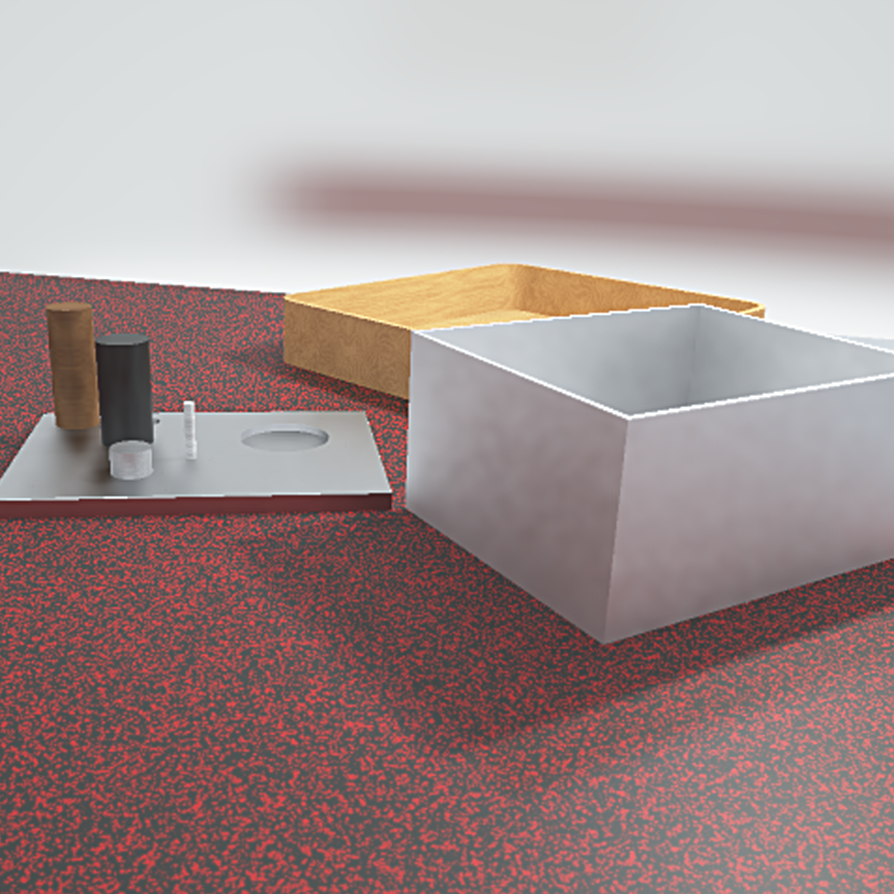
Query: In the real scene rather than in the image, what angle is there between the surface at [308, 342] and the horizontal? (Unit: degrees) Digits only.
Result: 90
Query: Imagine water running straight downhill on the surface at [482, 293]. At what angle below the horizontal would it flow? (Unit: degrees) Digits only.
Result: 90
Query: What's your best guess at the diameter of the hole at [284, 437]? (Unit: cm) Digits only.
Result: 5.0
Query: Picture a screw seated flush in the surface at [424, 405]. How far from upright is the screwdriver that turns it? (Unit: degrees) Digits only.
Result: 90
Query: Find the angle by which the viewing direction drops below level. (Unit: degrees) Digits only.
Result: 19
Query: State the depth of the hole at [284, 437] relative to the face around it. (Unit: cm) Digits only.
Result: 0.4
